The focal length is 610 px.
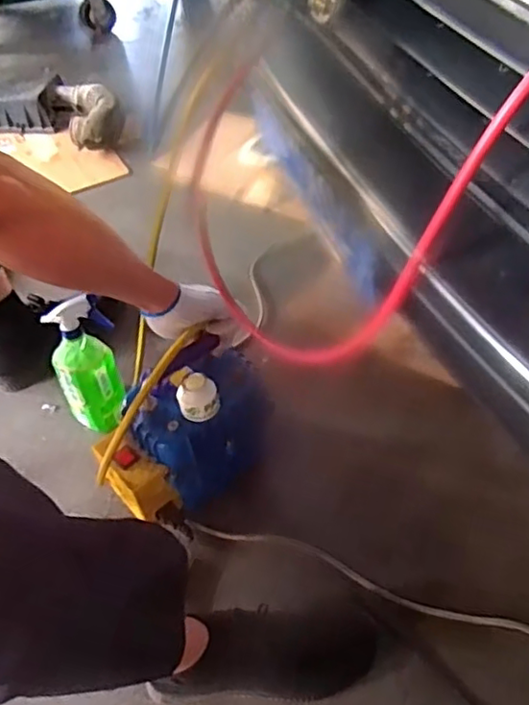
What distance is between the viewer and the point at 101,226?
68.6 cm

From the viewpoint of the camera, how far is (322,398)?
3.714 ft

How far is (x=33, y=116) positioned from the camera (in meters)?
2.12

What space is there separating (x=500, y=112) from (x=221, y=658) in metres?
0.70

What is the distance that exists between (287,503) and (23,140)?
1574 mm

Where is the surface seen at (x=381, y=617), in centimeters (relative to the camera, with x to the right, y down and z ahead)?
(17.6, 39.5, 92.1)

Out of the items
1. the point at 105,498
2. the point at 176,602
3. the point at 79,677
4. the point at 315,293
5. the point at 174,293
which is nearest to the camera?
the point at 79,677

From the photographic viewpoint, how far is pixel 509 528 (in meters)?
1.12

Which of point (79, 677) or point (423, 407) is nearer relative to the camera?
point (79, 677)

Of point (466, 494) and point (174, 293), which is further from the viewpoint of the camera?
point (466, 494)

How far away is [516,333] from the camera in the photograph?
0.52 m

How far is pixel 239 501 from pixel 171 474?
24.0cm

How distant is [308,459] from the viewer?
114.9cm

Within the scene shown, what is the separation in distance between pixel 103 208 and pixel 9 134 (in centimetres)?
69.9

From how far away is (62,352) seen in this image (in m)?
1.08

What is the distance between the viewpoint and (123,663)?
24.40 inches

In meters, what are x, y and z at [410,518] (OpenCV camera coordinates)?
(0.276, 0.312, 1.152)

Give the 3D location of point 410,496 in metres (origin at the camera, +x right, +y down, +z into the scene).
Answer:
(0.277, 0.272, 1.154)

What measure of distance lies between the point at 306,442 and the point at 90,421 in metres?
0.40

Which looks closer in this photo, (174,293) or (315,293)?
(174,293)

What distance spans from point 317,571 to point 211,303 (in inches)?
17.82

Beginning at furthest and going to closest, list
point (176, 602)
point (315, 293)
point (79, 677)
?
point (315, 293), point (176, 602), point (79, 677)

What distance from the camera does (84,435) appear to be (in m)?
1.19
